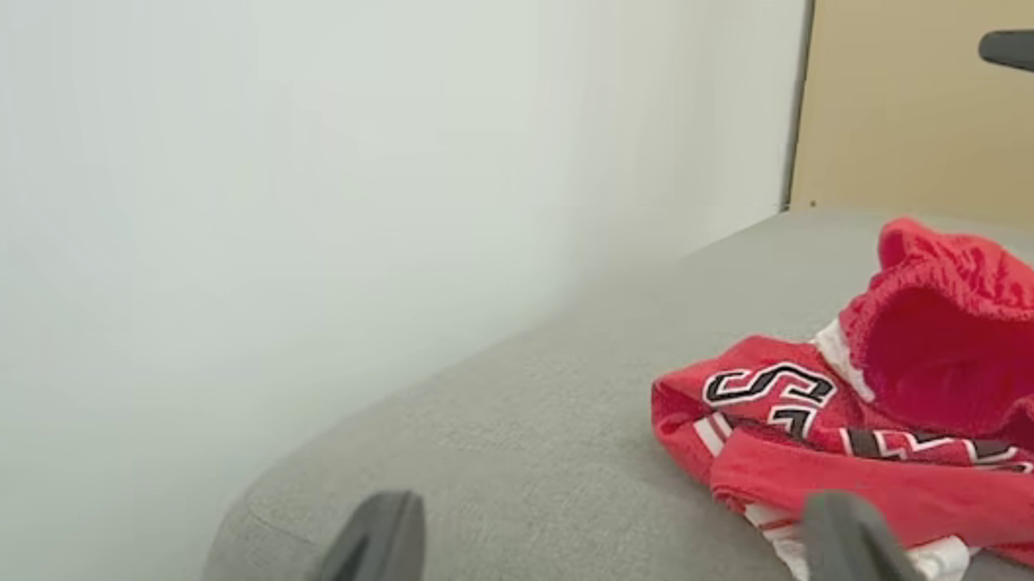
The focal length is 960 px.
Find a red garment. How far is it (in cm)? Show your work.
Position in the image: (972, 413)
Edge pixels: (931, 541), (994, 244)
Size in pixels = √((994 − 931)² + (541 − 244)²) = 304 px
True size ≈ 14.0 cm
Depth = focal length × true size / size in pixels = 960 × 14.0 / 304 = 44.2 cm
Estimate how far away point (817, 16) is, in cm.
182.8
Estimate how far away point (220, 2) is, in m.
0.663
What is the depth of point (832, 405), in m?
0.456
